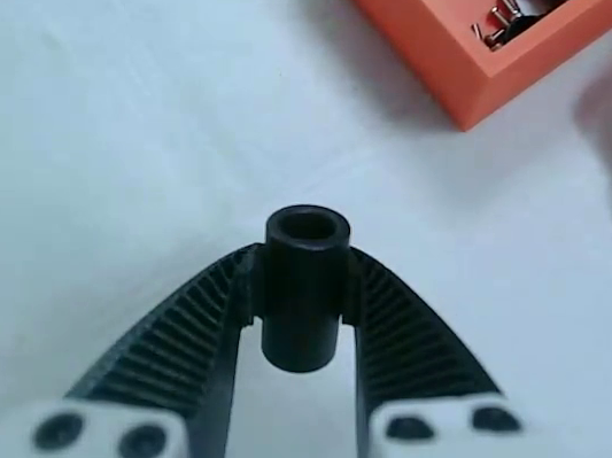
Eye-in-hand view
the orange tray depth from viewpoint: 17.8 cm
the black sleeve distance from lens: 11.8 cm
the black sleeve est. width: 2.1 cm
length (the black sleeve): 4.3 cm
